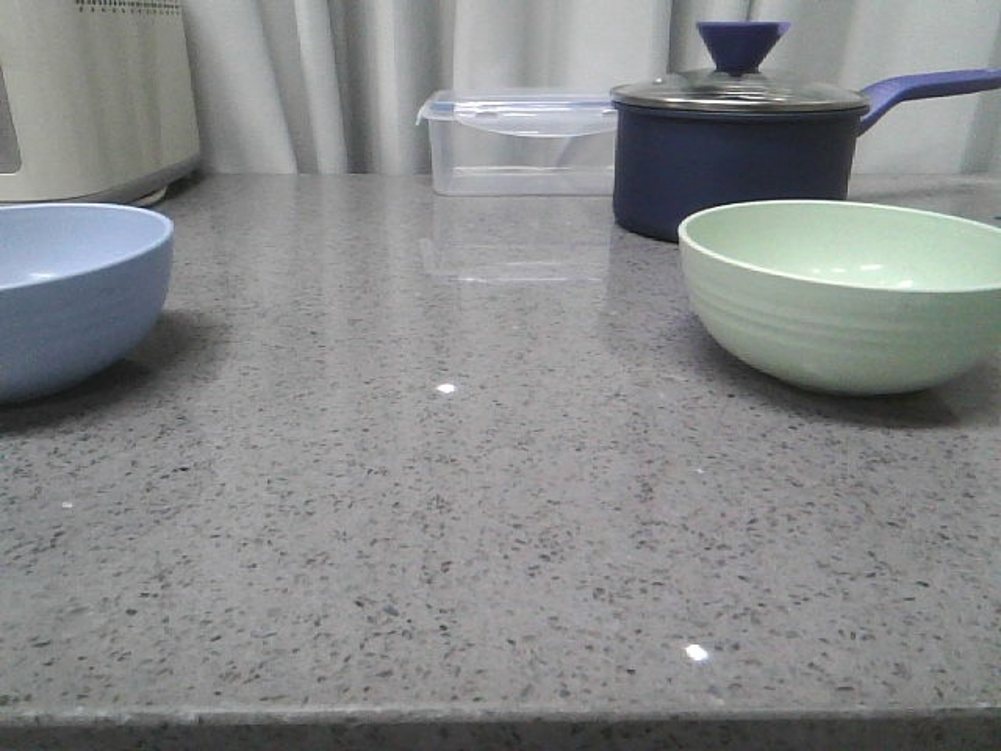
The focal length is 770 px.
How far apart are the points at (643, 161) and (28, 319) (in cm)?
37.6
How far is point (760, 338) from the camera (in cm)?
28.2
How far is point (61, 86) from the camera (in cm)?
49.0
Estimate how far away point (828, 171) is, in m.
0.490
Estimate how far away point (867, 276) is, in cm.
36.3
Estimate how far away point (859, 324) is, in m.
0.258
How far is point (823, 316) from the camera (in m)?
0.262
